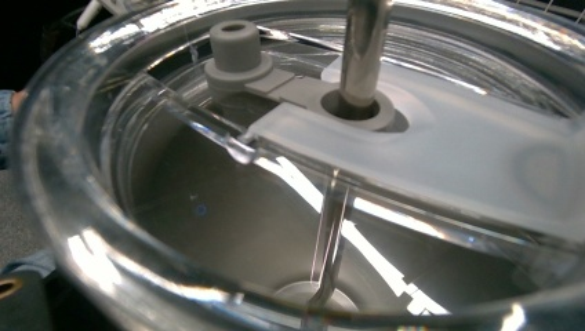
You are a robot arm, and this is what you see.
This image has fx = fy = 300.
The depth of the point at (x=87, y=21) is 0.301 meters.
